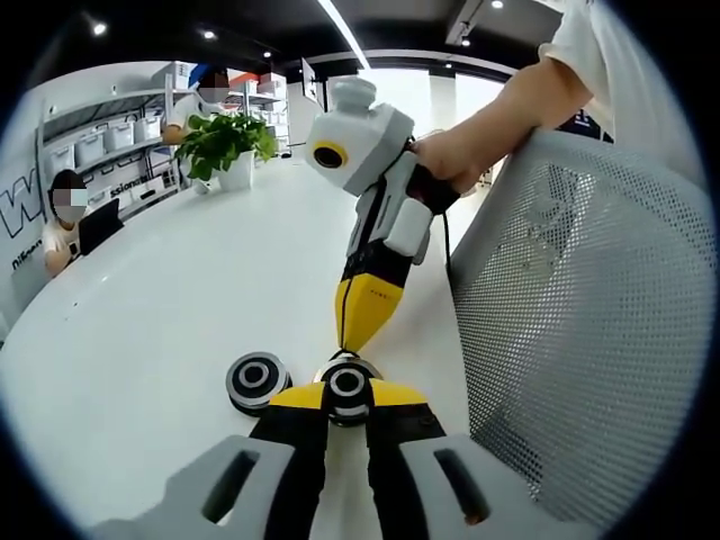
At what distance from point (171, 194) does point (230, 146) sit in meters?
2.03

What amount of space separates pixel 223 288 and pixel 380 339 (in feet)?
0.60

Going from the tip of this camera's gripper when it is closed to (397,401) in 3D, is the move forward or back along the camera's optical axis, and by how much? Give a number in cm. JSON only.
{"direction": "back", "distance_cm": 2.7}

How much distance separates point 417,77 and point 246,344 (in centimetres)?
623.3

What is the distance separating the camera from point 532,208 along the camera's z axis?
16.1cm

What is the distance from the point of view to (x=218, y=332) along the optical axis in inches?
7.21

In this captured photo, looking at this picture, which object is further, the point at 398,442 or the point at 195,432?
the point at 195,432

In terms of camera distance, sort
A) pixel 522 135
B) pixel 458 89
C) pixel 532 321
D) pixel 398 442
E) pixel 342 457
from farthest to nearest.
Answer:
pixel 458 89 > pixel 522 135 > pixel 532 321 > pixel 342 457 > pixel 398 442

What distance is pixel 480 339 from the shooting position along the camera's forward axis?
0.17 m

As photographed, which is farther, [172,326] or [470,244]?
[470,244]

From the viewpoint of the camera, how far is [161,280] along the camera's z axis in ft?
0.84

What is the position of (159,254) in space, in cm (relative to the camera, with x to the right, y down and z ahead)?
(-36.2, -3.5, 32.8)

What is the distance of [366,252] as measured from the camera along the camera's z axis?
0.489ft

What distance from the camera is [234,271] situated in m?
0.27

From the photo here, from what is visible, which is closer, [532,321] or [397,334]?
[532,321]

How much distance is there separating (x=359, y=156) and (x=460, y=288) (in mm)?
159

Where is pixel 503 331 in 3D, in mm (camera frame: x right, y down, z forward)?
(113, 44, 152)

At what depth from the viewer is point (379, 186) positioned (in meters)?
0.18

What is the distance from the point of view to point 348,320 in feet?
0.46

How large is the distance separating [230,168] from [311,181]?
287mm

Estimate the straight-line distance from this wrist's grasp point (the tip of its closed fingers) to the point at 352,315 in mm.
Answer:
41

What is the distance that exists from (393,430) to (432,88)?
20.509ft

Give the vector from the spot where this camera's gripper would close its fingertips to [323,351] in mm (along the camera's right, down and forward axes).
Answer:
(-27, 0, 54)

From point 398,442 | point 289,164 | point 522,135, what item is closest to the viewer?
point 398,442

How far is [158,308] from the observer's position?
0.21 m

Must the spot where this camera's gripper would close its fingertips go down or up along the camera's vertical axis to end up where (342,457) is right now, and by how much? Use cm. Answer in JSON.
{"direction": "down", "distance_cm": 4.3}

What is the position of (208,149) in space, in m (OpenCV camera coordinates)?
(-0.469, -0.399, 0.578)
